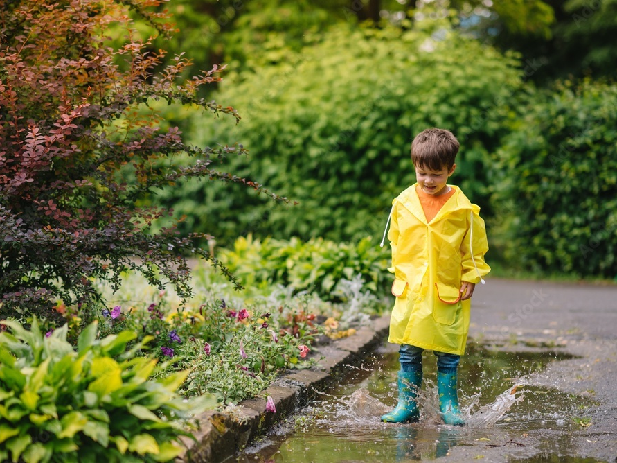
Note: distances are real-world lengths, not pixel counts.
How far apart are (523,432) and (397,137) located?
6848 millimetres

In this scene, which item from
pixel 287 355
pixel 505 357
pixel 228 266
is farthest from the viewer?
pixel 228 266

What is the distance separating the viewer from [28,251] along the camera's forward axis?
3.82m

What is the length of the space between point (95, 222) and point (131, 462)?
1793mm

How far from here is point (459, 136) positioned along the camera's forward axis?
980 centimetres

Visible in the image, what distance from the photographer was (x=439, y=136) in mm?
3705

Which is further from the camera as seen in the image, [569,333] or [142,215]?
[569,333]

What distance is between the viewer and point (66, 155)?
3.65m

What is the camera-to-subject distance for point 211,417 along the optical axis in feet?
10.2

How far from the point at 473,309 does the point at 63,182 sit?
16.0ft

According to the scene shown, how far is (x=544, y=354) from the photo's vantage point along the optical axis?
543 cm

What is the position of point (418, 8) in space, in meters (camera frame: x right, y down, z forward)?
(2.33, -4.71, 15.73)

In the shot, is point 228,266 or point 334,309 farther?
point 228,266

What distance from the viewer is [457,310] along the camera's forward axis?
12.3 ft

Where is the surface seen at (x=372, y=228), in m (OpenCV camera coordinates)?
(0.86, -0.04, 9.99)

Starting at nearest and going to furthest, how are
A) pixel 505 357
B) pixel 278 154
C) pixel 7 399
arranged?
pixel 7 399, pixel 505 357, pixel 278 154

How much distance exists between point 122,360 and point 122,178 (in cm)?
101

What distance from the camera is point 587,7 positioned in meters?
17.2

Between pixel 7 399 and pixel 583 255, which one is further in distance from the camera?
pixel 583 255

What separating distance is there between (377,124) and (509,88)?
1.95 metres

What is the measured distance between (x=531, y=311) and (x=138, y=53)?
4.87 meters

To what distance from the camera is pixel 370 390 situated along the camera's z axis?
442cm

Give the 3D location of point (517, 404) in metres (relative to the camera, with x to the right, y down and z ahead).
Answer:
(1.15, 0.95, 4.07)
